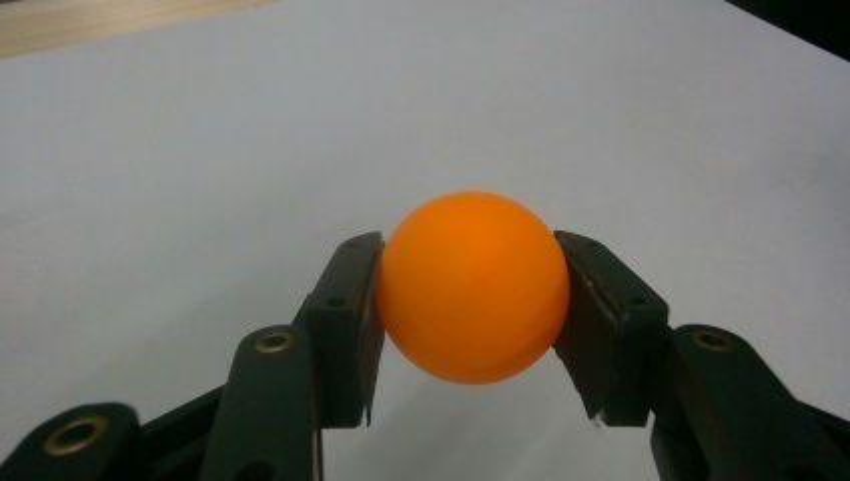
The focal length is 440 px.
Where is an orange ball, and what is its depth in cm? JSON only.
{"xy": [474, 279], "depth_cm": 6.8}
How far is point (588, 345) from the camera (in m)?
0.077
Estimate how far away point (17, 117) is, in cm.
20.7
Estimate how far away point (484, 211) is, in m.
0.074
